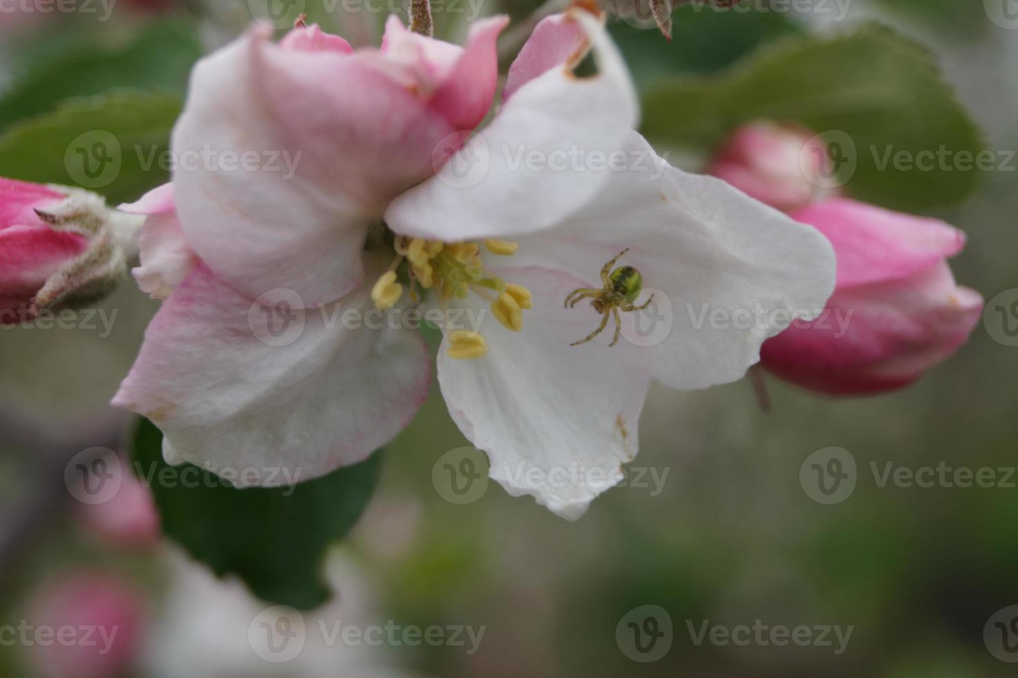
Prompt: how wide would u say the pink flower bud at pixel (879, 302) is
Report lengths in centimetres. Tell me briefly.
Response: Something like 1.5 centimeters.

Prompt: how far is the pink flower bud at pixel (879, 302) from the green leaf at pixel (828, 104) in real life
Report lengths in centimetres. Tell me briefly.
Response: Close to 3.3 centimeters.

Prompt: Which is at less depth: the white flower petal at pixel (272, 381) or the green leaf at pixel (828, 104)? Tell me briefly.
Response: The white flower petal is closest.

